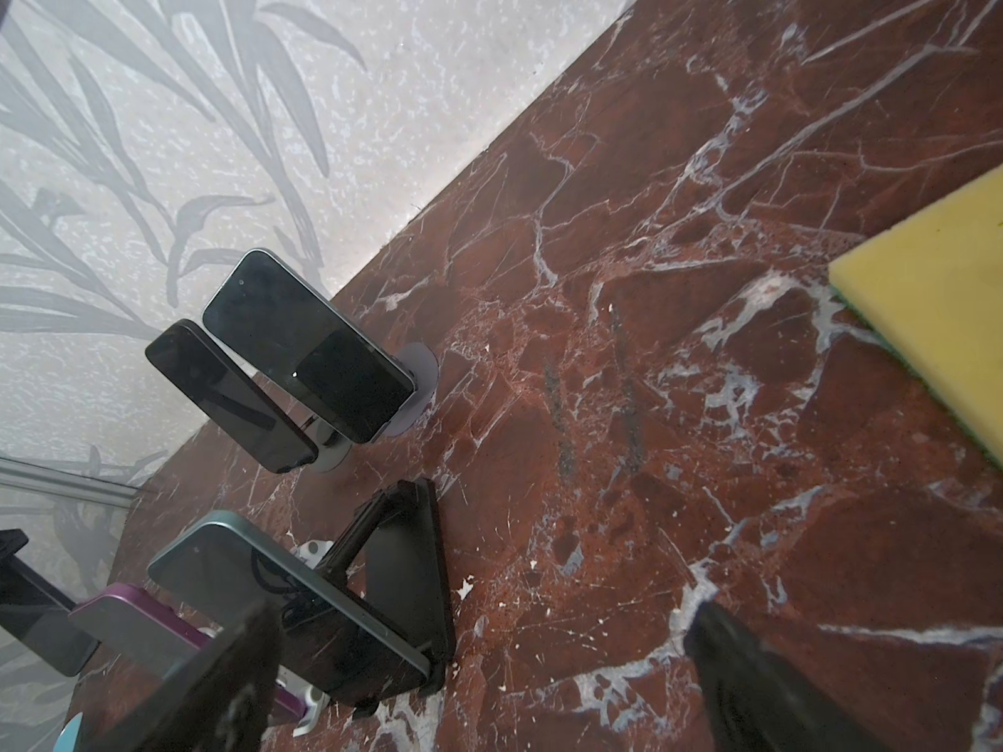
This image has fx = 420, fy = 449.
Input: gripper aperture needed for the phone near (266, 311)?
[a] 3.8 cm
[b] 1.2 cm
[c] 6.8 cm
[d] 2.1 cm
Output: c
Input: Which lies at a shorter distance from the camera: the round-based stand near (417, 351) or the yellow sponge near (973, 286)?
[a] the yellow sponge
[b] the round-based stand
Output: a
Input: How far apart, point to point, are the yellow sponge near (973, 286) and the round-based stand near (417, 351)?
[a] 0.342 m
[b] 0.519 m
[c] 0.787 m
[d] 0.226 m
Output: a
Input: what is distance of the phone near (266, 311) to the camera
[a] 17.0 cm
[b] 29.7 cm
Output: b
